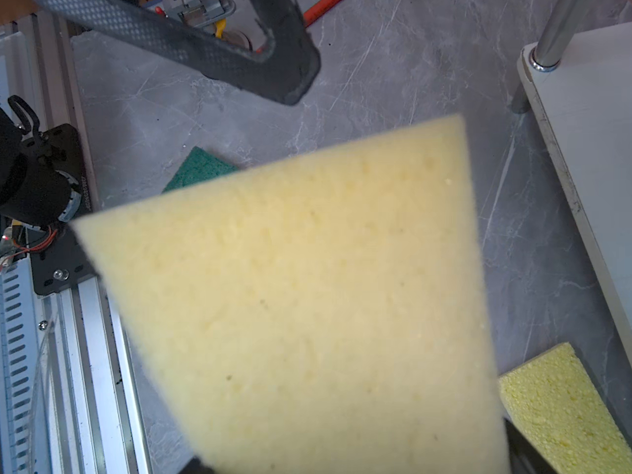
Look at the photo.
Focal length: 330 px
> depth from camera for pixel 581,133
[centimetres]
28.1 cm, roughly.
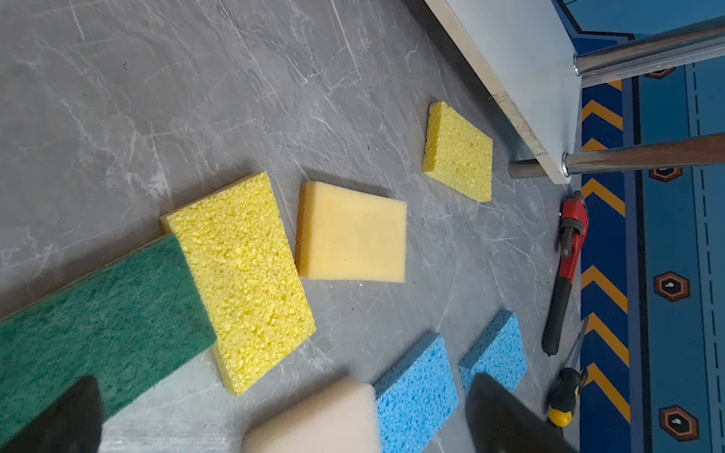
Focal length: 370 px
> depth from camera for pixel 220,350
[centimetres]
23.1 cm, roughly.
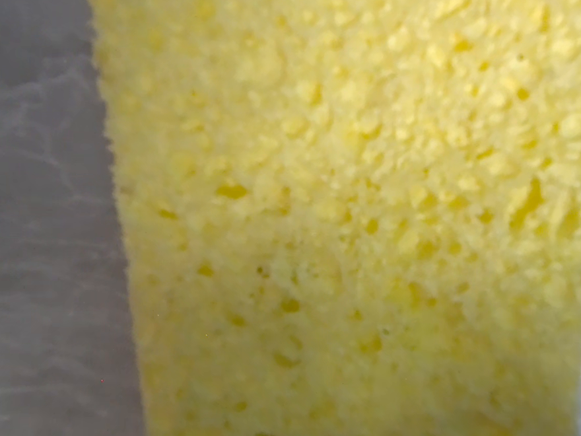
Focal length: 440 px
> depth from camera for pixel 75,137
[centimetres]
9.2 cm, roughly.
